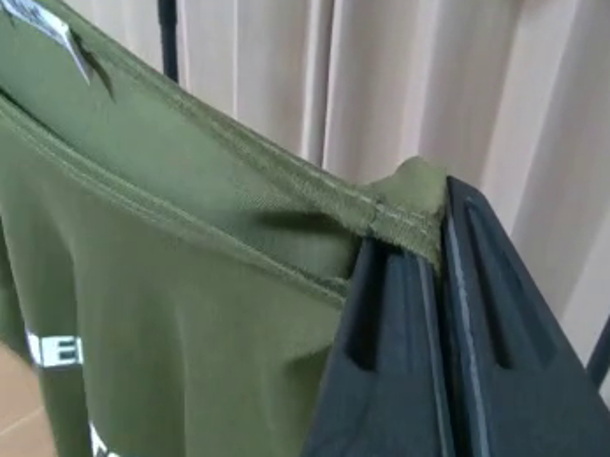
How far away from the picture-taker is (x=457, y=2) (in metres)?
0.684

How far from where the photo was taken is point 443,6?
2.287 ft

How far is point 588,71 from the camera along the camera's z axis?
25.50 inches

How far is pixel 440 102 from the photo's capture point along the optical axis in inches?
30.09

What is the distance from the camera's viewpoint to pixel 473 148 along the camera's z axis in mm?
787

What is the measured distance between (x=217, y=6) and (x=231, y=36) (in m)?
0.049

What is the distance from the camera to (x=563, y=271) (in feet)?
2.590

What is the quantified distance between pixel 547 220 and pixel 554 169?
0.259 feet

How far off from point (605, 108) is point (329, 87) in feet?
1.298

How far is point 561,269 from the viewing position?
78.9 centimetres

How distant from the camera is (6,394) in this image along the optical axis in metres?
1.196

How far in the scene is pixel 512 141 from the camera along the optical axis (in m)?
0.779

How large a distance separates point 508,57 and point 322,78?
1.064 feet

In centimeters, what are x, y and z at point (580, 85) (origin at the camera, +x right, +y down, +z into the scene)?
(34.4, -17.9, 66.9)

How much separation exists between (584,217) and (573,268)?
8.5 cm

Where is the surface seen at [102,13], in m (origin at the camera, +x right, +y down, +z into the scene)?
(-0.380, -0.411, 1.141)

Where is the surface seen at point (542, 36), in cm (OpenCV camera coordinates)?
(30.1, -24.5, 68.7)

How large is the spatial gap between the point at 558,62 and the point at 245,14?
0.466 metres
